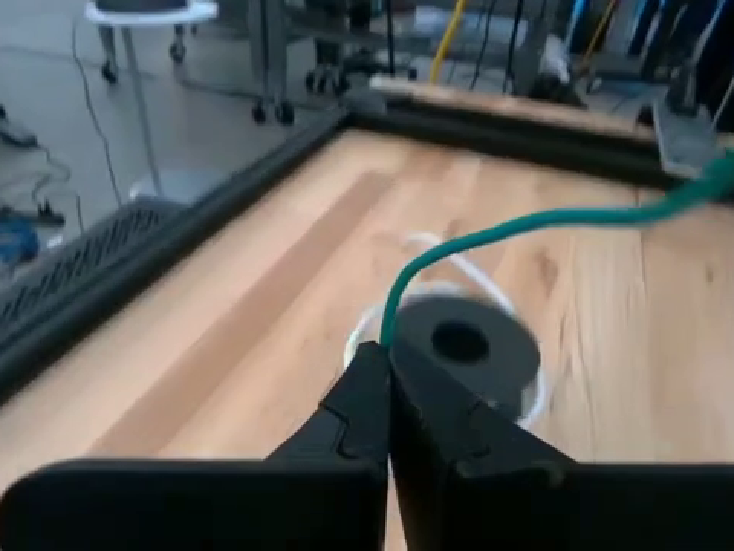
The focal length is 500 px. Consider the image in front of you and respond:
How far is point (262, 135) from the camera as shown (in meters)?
2.377

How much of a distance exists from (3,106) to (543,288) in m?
3.035

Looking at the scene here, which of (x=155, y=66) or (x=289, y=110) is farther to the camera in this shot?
(x=155, y=66)

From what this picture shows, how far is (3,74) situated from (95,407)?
3647mm

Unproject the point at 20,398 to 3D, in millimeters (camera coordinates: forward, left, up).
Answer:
(217, 160, -57)

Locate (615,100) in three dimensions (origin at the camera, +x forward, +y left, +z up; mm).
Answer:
(2958, -1444, 1020)

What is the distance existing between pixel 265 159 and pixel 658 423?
0.312 meters

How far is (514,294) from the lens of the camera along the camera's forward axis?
30.3cm

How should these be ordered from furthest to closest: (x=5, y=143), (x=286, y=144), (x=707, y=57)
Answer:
(x=5, y=143), (x=707, y=57), (x=286, y=144)

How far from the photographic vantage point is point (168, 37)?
3427 millimetres

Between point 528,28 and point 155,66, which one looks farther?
point 155,66

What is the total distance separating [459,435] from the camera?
6.5cm

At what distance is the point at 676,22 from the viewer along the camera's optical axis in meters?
3.116

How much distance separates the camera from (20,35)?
331.9cm

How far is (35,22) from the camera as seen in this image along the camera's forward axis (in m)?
3.524

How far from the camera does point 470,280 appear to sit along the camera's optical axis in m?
0.310

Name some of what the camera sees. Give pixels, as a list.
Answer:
- green strand [516, 225]

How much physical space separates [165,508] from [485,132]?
47.3 centimetres
